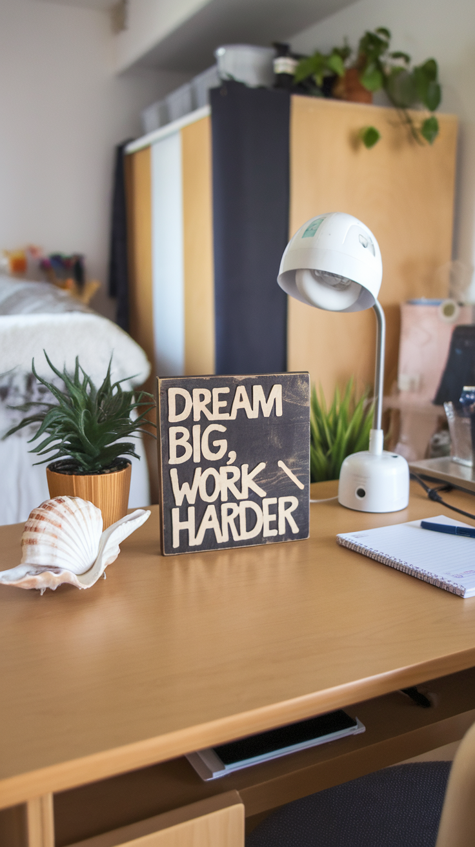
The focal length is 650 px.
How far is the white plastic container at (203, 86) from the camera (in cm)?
261.7
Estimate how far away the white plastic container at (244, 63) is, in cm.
239.8
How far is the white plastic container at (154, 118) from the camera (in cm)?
312.3
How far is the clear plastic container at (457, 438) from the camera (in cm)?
121.3
